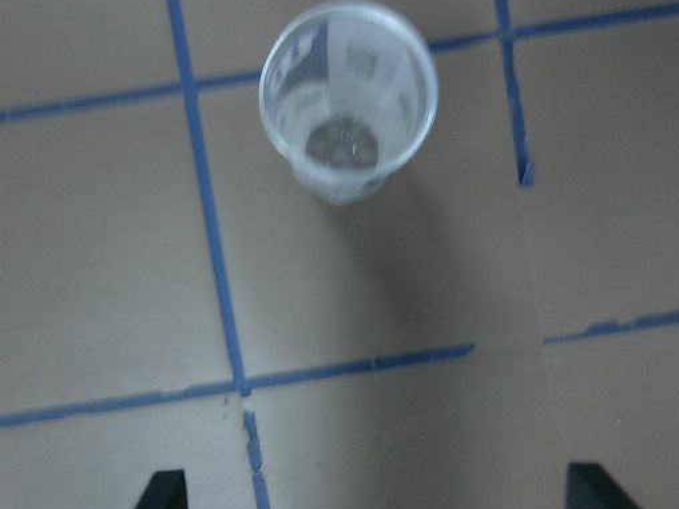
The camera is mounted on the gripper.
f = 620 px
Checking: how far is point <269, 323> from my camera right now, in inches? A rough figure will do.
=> 19 inches.
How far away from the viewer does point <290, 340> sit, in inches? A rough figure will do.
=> 19 inches.
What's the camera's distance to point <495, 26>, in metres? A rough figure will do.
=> 0.47 metres.
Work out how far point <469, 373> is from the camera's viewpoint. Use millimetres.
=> 484 millimetres.
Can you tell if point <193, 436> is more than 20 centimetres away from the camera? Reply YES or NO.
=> YES.
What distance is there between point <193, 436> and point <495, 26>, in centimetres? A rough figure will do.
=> 39 centimetres.
